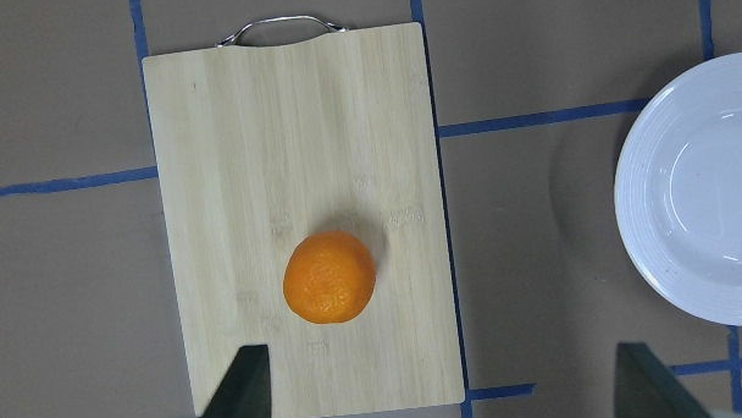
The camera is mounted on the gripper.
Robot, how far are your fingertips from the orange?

26.8 cm

